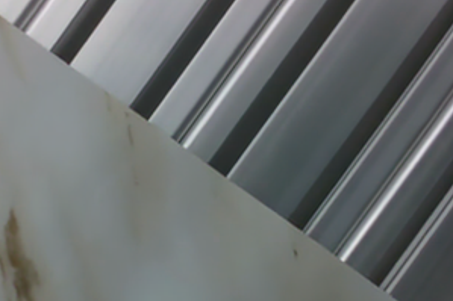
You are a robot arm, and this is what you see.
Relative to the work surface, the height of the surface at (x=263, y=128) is 0 cm.
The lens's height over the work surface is 28 cm.
